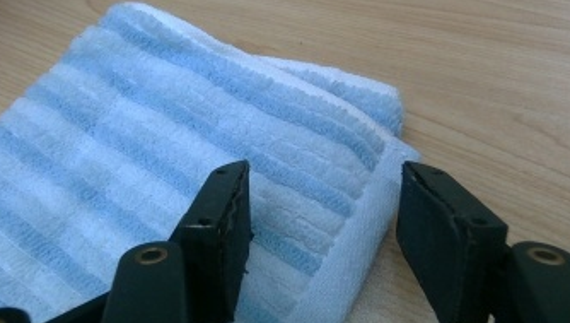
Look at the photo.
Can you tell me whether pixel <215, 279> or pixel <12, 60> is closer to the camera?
pixel <215, 279>

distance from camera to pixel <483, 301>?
6.9 cm

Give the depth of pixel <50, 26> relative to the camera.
18.6 cm

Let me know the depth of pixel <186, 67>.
13.0 cm

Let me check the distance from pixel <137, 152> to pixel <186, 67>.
3.5 cm

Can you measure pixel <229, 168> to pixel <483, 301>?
6.0 cm

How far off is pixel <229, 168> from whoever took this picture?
8.9 cm

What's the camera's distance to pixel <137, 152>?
11.8 cm

